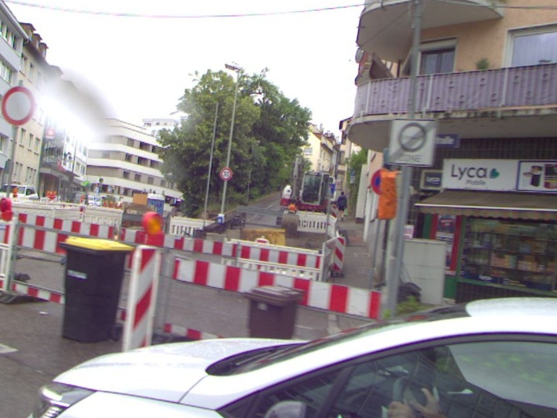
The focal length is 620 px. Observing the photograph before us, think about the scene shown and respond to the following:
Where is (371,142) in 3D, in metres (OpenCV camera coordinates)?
(2.56, -1.77, 17.86)

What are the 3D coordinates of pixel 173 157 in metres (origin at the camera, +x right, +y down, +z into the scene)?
(-6.81, -3.17, 39.75)

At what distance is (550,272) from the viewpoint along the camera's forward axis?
14.1m

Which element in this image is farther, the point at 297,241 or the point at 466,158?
the point at 297,241

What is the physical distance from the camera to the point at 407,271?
1297 centimetres

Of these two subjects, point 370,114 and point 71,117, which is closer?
point 370,114

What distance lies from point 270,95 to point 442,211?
1659 inches

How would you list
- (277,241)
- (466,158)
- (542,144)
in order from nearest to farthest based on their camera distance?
(542,144)
(466,158)
(277,241)

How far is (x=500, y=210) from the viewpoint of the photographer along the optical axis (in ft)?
44.0

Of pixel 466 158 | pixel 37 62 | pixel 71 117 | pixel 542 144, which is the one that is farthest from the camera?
pixel 71 117

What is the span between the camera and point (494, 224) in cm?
1508

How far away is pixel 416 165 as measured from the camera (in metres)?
8.29

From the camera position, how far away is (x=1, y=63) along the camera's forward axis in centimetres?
4555

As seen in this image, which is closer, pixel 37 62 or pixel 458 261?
pixel 458 261

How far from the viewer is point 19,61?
4914 cm

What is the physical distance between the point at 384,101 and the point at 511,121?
3.10 m

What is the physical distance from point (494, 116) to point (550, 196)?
2.16 meters

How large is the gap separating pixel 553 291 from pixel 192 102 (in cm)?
3011

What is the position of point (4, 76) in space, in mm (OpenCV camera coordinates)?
(-21298, -9856, 46736)

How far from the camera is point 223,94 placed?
132ft

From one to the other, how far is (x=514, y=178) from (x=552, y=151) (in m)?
0.91

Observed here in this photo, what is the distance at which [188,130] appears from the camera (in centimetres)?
4119

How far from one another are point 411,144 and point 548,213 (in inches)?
224
